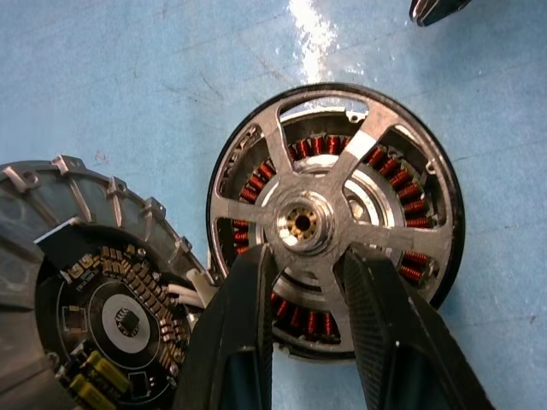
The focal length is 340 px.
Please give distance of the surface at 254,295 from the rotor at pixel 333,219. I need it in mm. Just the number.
37

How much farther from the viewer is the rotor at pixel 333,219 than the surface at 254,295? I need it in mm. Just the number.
26

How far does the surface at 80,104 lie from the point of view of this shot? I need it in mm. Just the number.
207

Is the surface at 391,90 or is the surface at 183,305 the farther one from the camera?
surface at 391,90

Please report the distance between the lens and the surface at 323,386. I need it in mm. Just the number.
144

